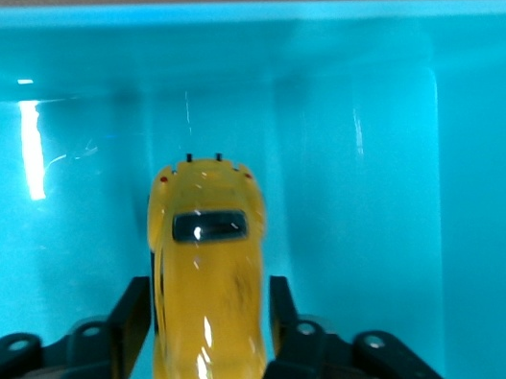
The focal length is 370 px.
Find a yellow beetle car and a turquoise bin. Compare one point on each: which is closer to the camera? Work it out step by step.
Yellow beetle car: pixel (206, 215), depth: about 13.2 cm
Turquoise bin: pixel (379, 117), depth: about 20.9 cm
Comparison: 13.2 < 20.9
Closer to the camera: yellow beetle car
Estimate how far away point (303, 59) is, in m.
0.147
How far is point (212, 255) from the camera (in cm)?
13.0
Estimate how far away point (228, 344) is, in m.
0.131
